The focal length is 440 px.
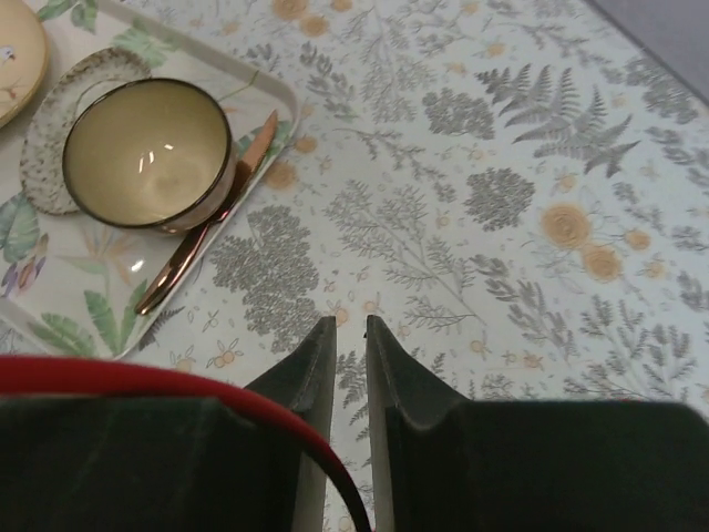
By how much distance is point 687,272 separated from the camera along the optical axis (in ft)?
1.128

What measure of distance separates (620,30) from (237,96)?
15.38 inches

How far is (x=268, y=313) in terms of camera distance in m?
0.356

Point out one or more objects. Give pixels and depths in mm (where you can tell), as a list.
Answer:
- copper spoon (180, 264): 365 mm
- thin red cable (166, 379)

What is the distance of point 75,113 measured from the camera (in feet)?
1.358

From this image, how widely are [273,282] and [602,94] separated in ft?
1.136

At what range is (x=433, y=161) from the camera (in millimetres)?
390

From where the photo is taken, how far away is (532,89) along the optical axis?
16.01 inches

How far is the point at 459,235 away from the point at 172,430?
1.152 feet

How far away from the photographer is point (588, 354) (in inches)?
12.97

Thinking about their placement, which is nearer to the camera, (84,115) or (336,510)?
(336,510)

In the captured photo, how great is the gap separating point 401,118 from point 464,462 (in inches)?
16.03

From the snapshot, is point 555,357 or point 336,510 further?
point 555,357

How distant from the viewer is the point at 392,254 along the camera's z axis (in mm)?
365

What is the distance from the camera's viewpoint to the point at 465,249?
0.362 m

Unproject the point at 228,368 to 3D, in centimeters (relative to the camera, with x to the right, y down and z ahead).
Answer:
(-10.0, 7.7, 34.4)

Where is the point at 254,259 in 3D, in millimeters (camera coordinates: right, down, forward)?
(-86, -9, 372)

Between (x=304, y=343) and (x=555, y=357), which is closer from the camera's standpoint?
(x=304, y=343)
